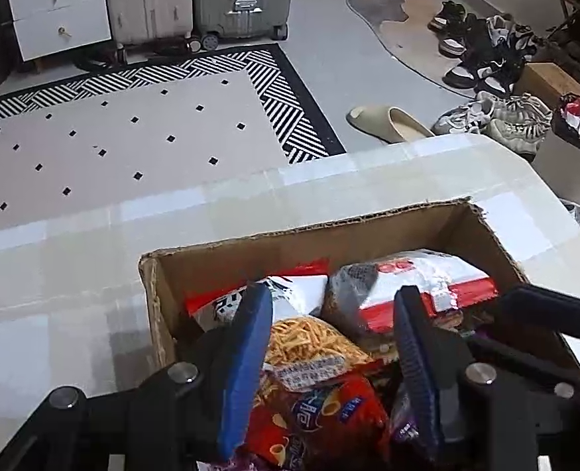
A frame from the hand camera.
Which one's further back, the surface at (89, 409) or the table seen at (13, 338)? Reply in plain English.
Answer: Looking at the surface at (89, 409) and the table seen at (13, 338), the one further back is the table seen at (13, 338).
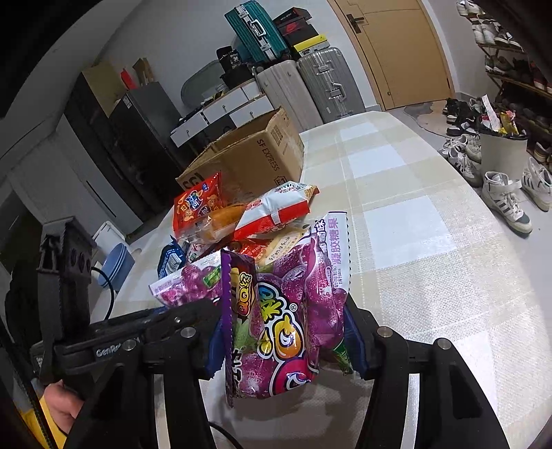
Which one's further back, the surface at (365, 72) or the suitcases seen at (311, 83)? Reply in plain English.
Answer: Looking at the surface at (365, 72) and the suitcases seen at (311, 83), the one further back is the surface at (365, 72).
